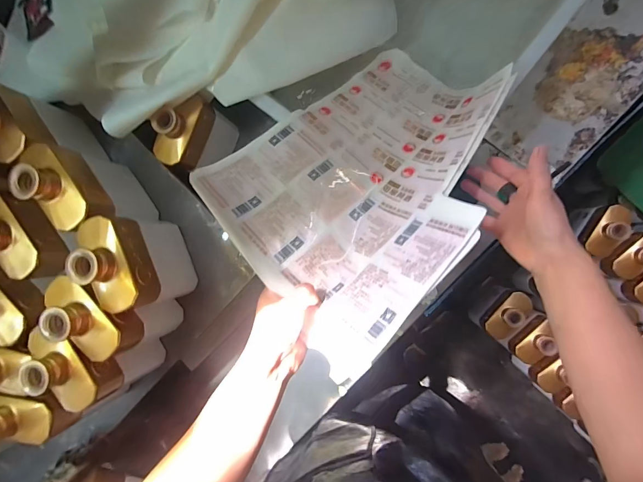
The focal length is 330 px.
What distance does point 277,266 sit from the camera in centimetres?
37.8

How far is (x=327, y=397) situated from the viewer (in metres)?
0.660

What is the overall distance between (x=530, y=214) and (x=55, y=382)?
0.547 m

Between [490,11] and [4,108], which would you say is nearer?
[4,108]

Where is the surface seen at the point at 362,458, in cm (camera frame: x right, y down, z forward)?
(5.0, 26.8, 41.0)

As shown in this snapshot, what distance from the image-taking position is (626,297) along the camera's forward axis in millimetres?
719

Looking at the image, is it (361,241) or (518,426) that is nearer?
(361,241)

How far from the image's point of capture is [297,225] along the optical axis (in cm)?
40.4

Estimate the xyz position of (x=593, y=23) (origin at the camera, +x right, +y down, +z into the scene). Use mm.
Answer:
(436, -349, 537)

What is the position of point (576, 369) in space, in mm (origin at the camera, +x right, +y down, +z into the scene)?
(241, 122, 313)

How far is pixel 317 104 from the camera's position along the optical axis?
49.0cm

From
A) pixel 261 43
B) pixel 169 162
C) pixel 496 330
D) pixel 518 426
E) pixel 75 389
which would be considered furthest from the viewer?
pixel 518 426

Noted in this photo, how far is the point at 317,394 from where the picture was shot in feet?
2.153

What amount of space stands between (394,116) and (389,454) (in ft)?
1.494

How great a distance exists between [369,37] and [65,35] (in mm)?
454

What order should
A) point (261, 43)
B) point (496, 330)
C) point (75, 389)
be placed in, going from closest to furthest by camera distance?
point (75, 389) → point (261, 43) → point (496, 330)

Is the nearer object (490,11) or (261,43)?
(261,43)

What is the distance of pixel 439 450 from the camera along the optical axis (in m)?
0.475

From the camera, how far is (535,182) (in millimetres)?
340

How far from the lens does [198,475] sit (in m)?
0.265

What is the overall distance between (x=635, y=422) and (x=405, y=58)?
1.701 ft

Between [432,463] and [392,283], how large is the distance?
10.41 inches

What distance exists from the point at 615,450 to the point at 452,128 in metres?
0.377
